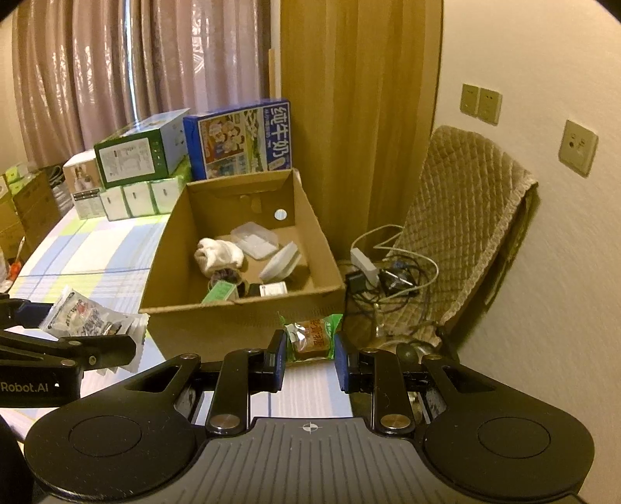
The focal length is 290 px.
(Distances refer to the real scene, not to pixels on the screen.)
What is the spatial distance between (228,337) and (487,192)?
0.627 m

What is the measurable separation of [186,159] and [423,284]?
80.5cm

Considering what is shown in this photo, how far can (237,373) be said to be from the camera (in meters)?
0.078

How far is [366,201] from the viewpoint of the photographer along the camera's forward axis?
1.015 m

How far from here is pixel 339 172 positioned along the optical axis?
0.929 meters

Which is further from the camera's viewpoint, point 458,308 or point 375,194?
point 375,194

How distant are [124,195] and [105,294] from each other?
30.6 centimetres

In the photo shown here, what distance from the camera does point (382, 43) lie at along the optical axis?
65.9 cm

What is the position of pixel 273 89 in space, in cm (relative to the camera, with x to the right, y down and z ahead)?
(-14.5, -73.5, 102.6)

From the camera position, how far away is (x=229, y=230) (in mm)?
593

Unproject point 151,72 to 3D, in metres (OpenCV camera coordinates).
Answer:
(-0.880, -1.097, 1.177)

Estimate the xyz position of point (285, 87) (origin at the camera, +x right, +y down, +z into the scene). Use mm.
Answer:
(-68, -526, 727)

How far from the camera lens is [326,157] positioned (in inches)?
35.01

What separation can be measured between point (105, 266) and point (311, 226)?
46.7 centimetres

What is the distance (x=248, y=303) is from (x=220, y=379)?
20.2cm

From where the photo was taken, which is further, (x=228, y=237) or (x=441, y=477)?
(x=228, y=237)

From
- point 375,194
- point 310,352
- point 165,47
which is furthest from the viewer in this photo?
point 165,47

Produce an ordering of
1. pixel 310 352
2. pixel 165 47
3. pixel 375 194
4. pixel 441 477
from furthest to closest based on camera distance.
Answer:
pixel 165 47 → pixel 375 194 → pixel 310 352 → pixel 441 477

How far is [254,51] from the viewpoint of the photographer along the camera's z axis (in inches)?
48.59

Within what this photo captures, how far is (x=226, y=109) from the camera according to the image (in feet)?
2.056

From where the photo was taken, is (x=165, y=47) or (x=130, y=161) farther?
(x=165, y=47)

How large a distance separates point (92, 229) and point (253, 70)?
1220 millimetres

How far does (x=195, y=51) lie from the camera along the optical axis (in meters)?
1.157
